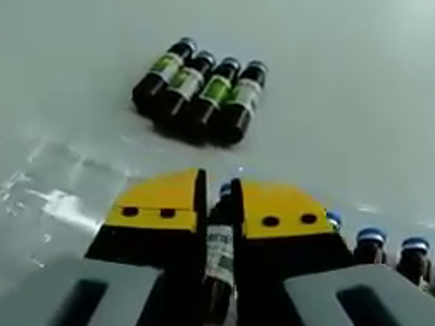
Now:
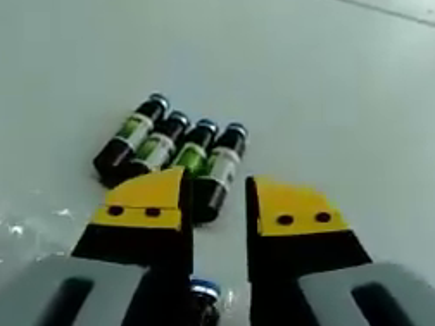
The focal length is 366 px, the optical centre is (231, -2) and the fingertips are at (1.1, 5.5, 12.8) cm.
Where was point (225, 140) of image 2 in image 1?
[248, 74]
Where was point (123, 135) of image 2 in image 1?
[157, 70]
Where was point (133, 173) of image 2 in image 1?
[168, 103]
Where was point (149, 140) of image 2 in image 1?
[180, 73]
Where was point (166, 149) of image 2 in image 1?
[196, 80]
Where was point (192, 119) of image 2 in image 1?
[218, 58]
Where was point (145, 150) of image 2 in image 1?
[178, 81]
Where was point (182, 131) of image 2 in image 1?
[209, 68]
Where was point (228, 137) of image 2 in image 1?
[250, 72]
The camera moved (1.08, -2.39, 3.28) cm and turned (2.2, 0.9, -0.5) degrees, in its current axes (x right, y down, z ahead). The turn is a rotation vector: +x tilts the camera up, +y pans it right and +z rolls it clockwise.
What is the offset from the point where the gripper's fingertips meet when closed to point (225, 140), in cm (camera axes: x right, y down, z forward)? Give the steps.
Same point in image 1: (248, 74)
Lens distortion: too large to triangulate
Estimated depth ~ 20.4 cm
Right of the camera ~ -0.4 cm
Down from the camera ~ 8.4 cm
Offset = (right, down, depth) - fingertips = (-0.4, 8.4, 20.4) - (1.1, 5.5, 12.8) = (-1.5, 2.9, 7.6) cm
Between the fingers? no
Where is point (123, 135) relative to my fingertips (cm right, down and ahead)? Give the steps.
Same point in image 1: (157, 70)
Lens distortion: too large to triangulate
Estimated depth ~ 19.1 cm
Right of the camera ~ -6.2 cm
Down from the camera ~ 7.8 cm
Offset = (right, down, depth) - fingertips = (-6.2, 7.8, 19.1) - (1.1, 5.5, 12.8) = (-7.3, 2.3, 6.3) cm
Between the fingers? no
